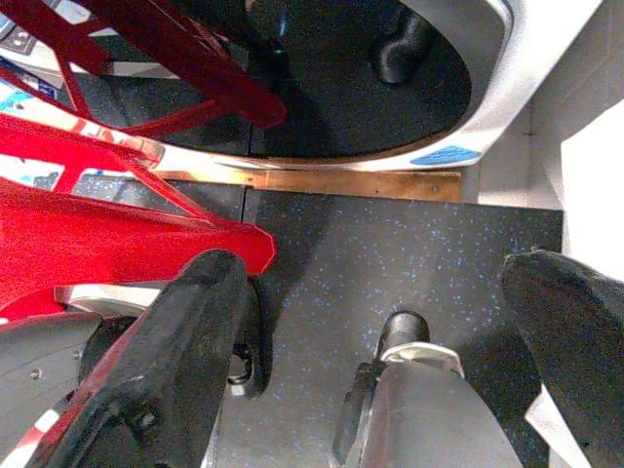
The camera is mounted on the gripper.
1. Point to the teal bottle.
Not in view.
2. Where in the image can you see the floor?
(409, 254)
